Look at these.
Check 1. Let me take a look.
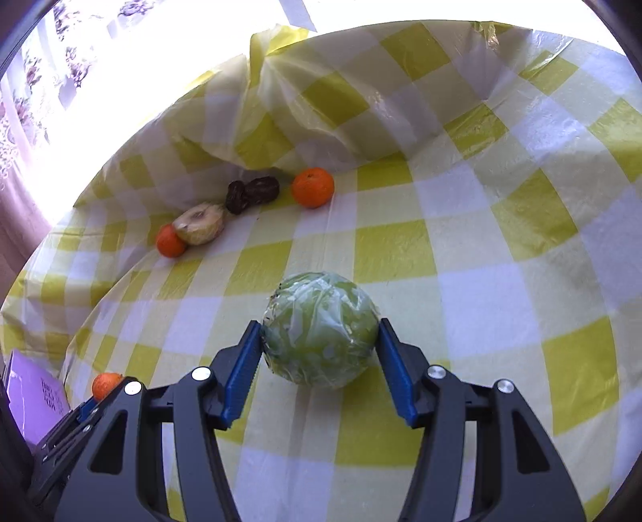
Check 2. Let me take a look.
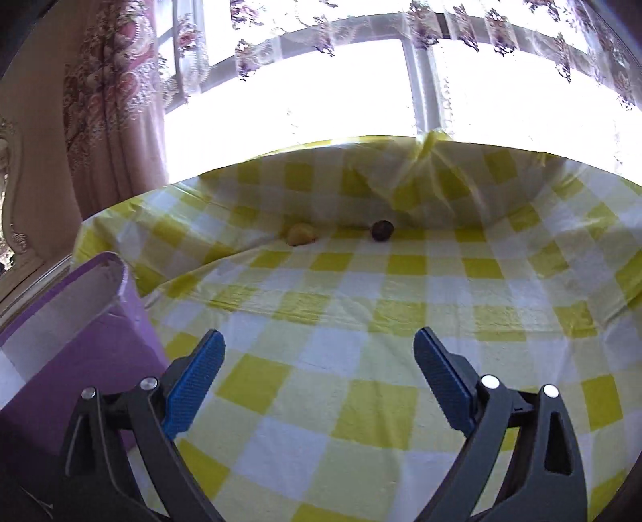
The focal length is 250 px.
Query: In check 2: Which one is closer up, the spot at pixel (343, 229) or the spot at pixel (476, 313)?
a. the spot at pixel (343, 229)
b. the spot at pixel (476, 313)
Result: b
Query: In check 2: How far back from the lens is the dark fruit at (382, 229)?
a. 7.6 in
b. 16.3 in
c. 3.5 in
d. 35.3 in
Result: b
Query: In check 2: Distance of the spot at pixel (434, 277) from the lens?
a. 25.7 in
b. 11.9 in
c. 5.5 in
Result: b
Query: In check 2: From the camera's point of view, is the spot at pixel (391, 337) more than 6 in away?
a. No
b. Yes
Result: b
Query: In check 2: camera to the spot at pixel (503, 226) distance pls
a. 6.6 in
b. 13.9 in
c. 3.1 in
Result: b
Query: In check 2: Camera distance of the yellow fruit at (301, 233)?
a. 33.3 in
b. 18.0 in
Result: b
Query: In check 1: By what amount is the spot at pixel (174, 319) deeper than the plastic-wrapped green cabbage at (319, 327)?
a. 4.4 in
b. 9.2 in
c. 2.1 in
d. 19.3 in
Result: a
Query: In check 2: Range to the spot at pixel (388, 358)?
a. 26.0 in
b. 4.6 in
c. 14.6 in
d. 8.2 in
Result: d
